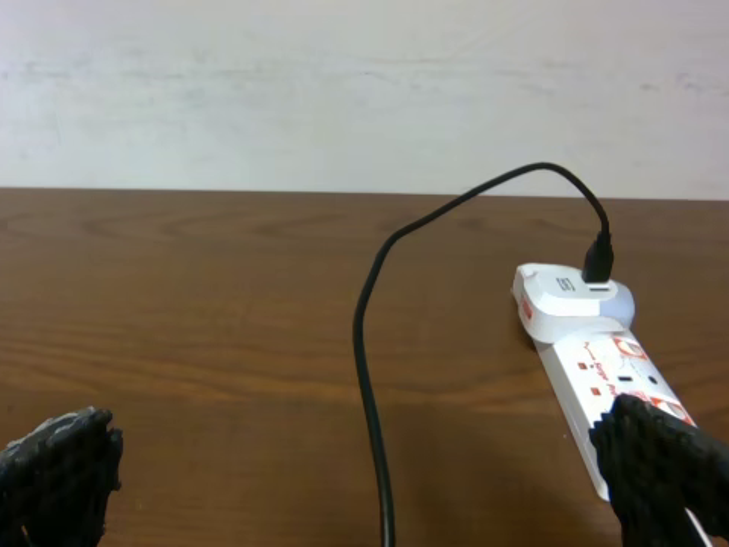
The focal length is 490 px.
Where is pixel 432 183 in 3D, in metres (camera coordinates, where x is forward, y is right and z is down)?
(0.607, 0.082, -0.111)

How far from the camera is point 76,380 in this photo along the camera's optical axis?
0.331 m

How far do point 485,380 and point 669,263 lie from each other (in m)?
0.253

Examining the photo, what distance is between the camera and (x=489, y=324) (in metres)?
0.385

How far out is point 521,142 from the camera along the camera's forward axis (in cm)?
58.2

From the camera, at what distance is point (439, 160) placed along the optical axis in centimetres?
59.4

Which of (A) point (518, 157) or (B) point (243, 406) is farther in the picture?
(A) point (518, 157)

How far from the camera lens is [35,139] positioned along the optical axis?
581mm

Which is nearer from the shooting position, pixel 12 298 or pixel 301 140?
pixel 12 298

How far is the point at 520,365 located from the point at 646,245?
24.1 centimetres

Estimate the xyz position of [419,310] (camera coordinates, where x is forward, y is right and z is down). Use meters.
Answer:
(0.400, 0.044, 0.030)

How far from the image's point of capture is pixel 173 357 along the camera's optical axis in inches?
13.82

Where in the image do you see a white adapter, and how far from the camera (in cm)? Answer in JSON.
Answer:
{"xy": [568, 298], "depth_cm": 34.0}

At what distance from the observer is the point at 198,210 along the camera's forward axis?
0.564 m

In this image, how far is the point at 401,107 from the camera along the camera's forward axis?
22.09 inches

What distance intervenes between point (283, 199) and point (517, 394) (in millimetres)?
370

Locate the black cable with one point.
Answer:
(359,335)

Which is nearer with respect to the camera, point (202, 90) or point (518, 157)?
point (202, 90)

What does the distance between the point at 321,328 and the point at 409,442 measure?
122 mm
